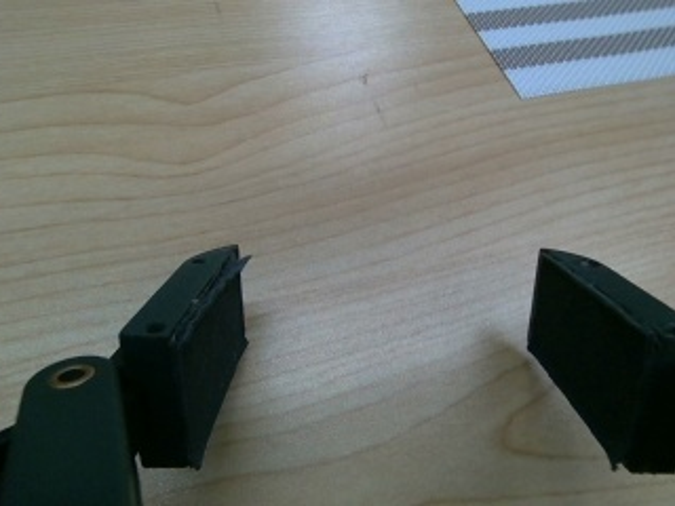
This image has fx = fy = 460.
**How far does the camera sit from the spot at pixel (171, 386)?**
6.5 centimeters

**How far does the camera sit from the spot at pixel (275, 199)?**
12.7 centimeters

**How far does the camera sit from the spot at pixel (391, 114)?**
14.5 centimeters

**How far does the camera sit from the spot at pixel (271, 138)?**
13.8 centimeters

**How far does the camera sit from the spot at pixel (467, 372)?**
10.4 centimeters

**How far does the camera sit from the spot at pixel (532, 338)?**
10.6 centimeters

